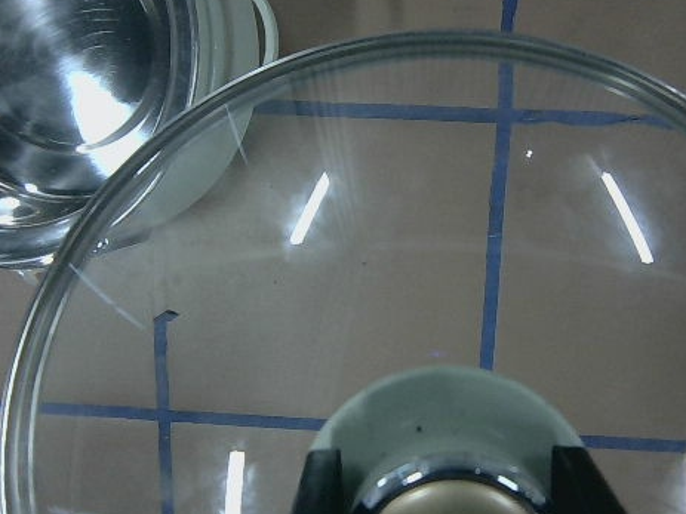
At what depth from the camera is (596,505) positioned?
125 mm

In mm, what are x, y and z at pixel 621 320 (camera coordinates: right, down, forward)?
(199, 46, 477)

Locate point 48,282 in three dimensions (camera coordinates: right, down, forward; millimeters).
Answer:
(-83, 7, 201)

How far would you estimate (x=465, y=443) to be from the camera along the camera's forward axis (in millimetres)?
141

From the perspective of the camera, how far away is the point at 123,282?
1.488 feet

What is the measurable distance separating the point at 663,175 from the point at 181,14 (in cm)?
29.0

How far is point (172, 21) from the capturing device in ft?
1.14

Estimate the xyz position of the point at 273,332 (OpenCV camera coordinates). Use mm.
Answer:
(-51, 55, 510)

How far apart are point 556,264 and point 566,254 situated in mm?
11

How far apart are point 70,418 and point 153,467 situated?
0.07 m

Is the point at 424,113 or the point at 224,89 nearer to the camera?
the point at 224,89

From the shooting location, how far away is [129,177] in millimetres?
198

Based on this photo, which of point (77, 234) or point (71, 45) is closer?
point (77, 234)

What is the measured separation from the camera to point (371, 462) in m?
0.15

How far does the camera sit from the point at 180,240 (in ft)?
1.45

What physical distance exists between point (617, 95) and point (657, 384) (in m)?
0.36

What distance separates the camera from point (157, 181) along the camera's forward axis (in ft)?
0.67

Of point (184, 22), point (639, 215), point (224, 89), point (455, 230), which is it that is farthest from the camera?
point (455, 230)

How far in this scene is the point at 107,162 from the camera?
0.45m

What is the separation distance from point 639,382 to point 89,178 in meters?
0.40

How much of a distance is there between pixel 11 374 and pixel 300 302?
305 millimetres

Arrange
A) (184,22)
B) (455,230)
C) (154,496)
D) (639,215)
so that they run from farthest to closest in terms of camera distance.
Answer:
(154,496) → (455,230) → (639,215) → (184,22)
